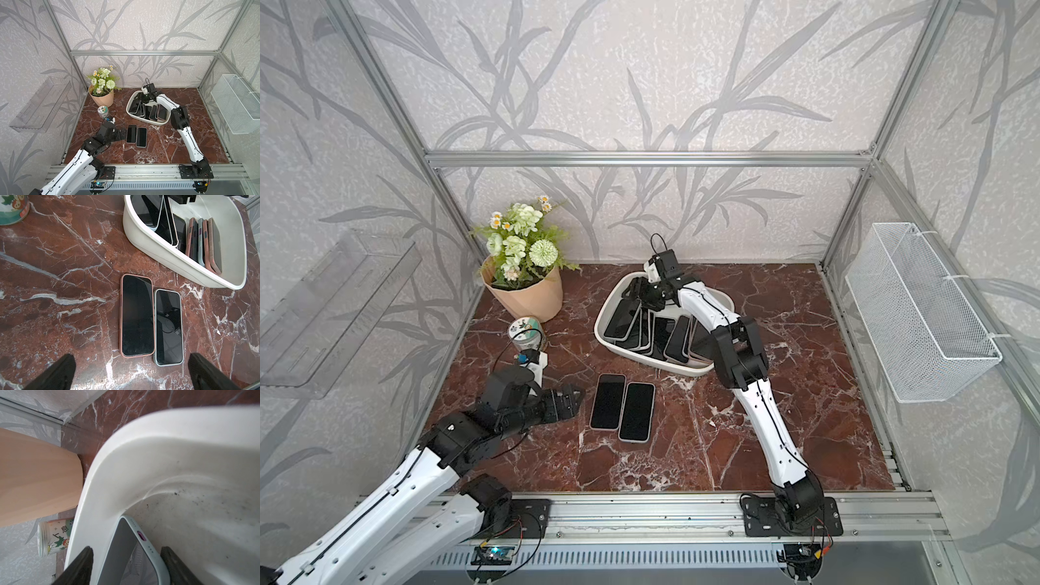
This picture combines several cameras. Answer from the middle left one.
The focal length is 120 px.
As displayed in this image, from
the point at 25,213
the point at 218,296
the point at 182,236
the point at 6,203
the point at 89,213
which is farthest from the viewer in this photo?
the point at 218,296

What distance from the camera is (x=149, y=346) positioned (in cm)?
23.5

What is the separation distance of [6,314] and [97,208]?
0.24 meters

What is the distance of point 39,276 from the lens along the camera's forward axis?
0.637 feet

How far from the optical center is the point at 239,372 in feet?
1.13

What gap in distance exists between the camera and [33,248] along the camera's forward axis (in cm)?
19.8

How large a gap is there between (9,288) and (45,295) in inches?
1.82

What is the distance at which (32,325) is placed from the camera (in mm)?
179

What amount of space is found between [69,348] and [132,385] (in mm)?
128

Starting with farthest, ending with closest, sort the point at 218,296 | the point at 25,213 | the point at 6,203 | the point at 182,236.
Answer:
the point at 218,296 → the point at 182,236 → the point at 25,213 → the point at 6,203

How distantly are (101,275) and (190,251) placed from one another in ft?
0.78

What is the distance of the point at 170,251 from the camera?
214mm

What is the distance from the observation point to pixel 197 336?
304 mm

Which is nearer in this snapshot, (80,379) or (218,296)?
(80,379)

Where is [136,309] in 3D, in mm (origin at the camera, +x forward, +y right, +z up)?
(240, 14, -31)

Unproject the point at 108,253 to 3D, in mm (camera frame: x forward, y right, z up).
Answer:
(250, -44, 77)

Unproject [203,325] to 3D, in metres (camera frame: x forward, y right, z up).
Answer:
(0.319, 0.195, -0.083)

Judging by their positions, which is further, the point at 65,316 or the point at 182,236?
the point at 182,236

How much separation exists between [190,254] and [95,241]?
238mm

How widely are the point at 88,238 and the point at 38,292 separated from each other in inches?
4.92

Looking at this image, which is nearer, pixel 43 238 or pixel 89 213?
pixel 43 238

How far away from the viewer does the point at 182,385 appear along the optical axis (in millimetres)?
261

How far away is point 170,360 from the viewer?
0.25 meters
